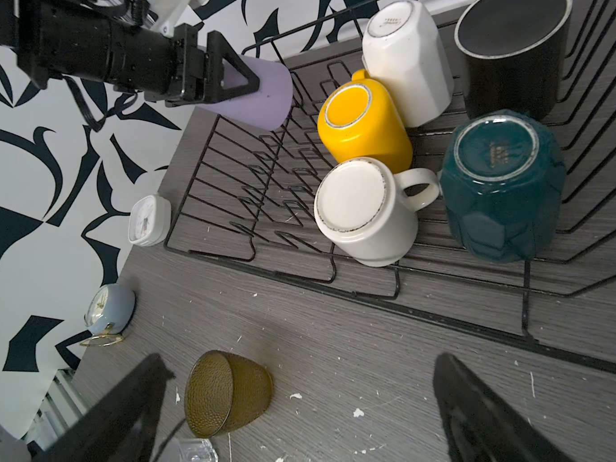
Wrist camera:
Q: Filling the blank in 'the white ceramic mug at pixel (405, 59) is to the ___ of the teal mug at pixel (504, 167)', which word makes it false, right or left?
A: right
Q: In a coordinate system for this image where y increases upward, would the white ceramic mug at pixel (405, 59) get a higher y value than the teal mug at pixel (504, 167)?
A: yes
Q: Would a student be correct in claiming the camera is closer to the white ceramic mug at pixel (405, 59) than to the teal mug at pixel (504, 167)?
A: no
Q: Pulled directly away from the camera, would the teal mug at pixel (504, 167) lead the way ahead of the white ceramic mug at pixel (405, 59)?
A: no
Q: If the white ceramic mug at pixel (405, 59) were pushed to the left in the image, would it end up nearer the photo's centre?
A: yes
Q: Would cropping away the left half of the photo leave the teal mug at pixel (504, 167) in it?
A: yes
